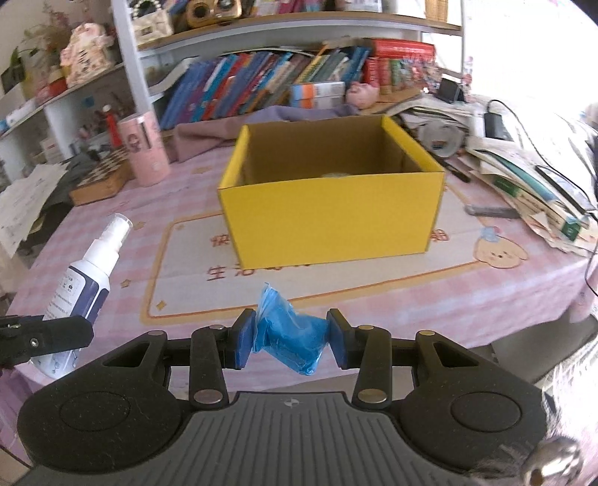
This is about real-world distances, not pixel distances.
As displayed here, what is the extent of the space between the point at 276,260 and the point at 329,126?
0.247m

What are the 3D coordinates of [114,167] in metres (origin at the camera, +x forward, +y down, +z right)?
(0.585, -0.207, -0.444)

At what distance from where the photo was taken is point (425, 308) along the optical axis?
0.915 feet

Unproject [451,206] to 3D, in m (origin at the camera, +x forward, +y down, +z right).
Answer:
(0.403, -0.070, 0.267)

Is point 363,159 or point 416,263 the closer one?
point 416,263

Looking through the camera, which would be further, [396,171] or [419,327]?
[396,171]

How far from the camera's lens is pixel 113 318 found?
30.6cm

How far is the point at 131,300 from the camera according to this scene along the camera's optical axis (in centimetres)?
32.7

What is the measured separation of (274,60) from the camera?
658 mm

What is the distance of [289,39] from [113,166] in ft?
2.240

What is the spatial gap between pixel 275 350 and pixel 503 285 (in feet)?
1.051

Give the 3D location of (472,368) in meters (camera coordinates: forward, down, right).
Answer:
(0.061, 0.033, 0.051)

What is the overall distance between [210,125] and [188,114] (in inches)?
6.55

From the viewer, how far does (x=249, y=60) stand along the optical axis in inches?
25.72

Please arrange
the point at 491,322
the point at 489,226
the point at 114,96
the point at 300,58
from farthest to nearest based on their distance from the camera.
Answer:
the point at 114,96, the point at 300,58, the point at 489,226, the point at 491,322

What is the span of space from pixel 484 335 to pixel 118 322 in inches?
17.34

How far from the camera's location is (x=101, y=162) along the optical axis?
654mm

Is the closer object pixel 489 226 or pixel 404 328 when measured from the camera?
pixel 404 328

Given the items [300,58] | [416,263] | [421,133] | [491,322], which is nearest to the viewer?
[491,322]

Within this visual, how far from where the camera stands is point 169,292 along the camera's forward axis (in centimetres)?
33.3

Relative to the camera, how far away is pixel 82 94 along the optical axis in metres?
0.768

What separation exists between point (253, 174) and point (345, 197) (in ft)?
0.813

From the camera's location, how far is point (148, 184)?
56.7 cm
